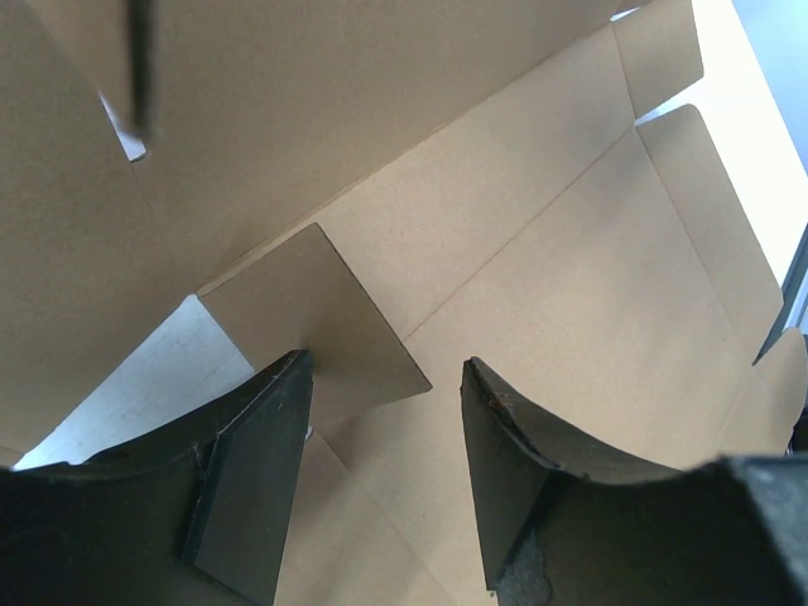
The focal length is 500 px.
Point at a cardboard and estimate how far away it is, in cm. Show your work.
Location: (298, 299)
Endpoints: (258, 261), (363, 410)
Size in the image = sqrt((363 - 258)**2 + (410 - 261)**2) = 182 px
Real size ~ 5.5 cm
Distance from the camera = focal length * real size / size in the image = 500 * 5.5 / 182 = 15.1 cm
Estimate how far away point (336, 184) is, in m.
0.19
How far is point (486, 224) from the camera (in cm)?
23.1
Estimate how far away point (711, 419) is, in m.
0.31
